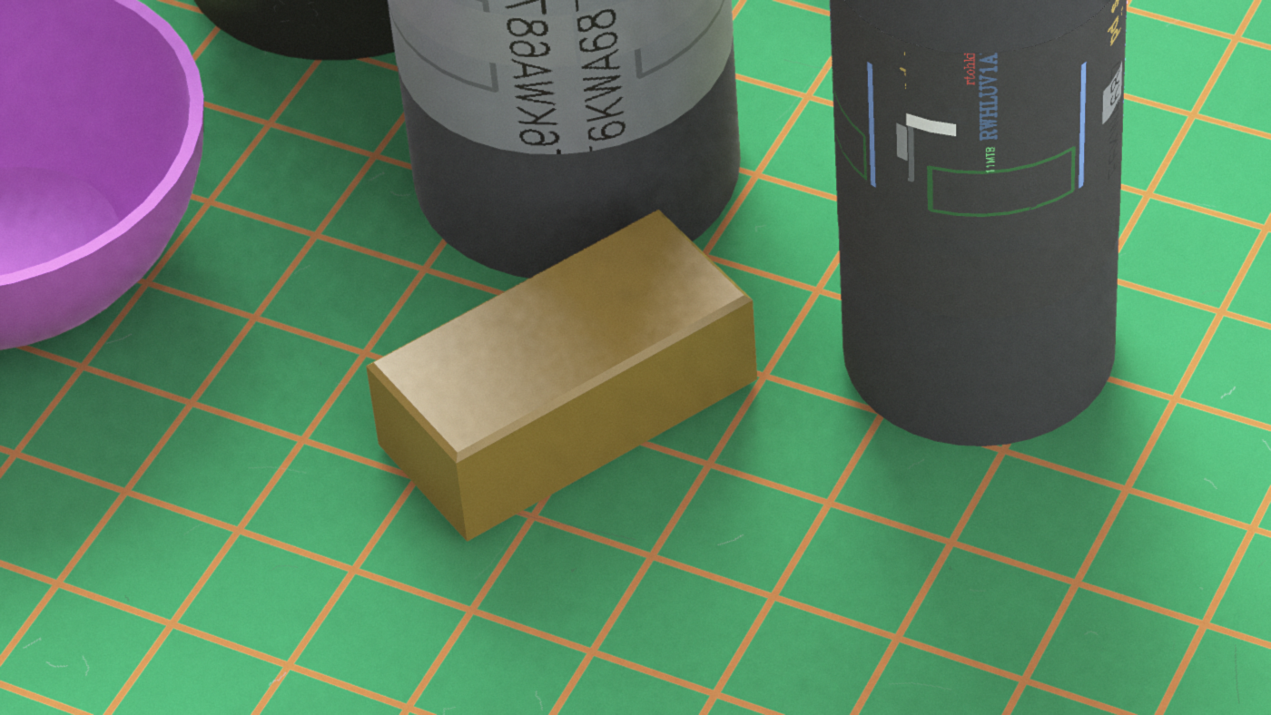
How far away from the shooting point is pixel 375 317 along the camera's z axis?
939mm

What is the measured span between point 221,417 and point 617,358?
95mm

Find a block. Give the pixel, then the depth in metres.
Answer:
(563, 373), 0.885 metres

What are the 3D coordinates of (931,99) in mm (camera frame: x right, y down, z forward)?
(59, -51, 829)

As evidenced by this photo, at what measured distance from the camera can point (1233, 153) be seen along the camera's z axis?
958mm

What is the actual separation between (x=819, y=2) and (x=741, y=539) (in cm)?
17.0

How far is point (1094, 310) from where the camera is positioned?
887 mm

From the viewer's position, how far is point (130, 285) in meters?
0.922

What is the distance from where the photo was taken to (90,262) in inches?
35.33

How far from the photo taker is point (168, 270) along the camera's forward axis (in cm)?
95.3

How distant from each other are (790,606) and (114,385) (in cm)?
16.5

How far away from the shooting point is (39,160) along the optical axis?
3.189 ft

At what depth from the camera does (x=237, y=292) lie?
947mm

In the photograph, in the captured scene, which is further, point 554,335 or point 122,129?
point 122,129

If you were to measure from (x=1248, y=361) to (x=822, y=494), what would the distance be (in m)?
0.100

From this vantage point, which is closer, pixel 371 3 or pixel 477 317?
pixel 477 317

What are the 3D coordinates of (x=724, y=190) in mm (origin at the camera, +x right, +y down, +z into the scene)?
(20, -38, 952)
